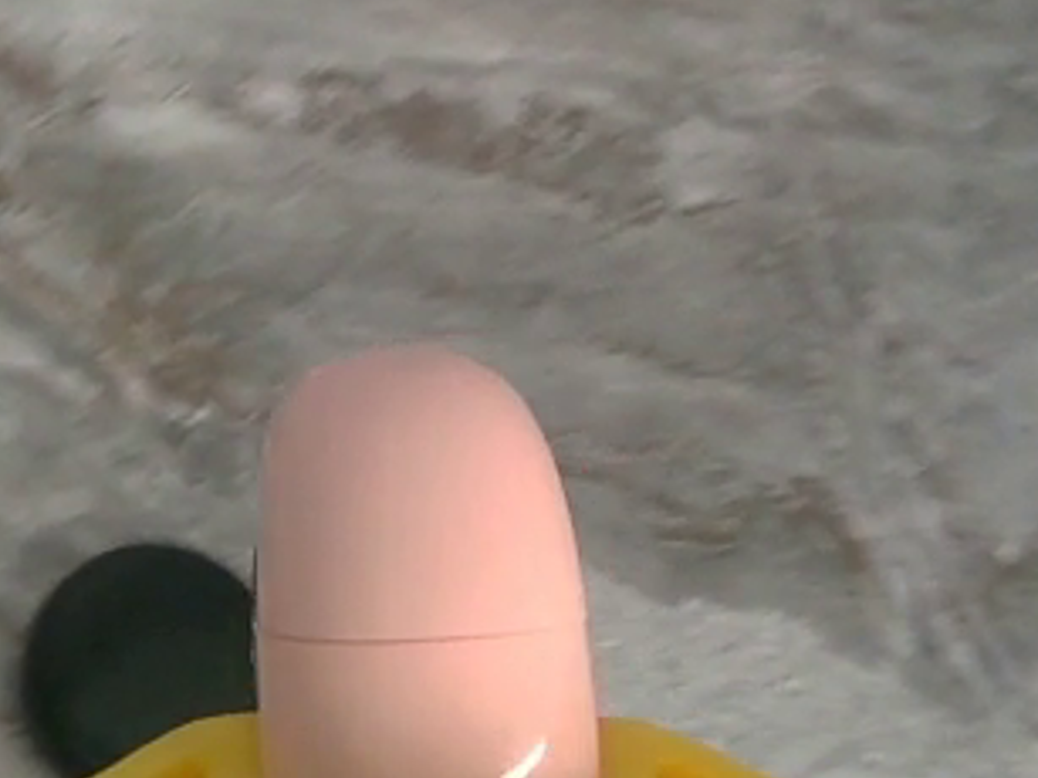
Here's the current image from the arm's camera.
- Of the lid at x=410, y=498 and the black disc, is the lid the one that isn't nearer the camera?
= no
- If the black disc were packed so it is in the same image column as the lid, would that mean pushing it right?
= yes
- If I put my fingers on the right side of the black disc, from the camera's view, are they between the black disc and the lid?
= yes
- Comparing closeness to the camera, which of these claims is accurate: the lid is nearer or the black disc is nearer?
= the lid is nearer
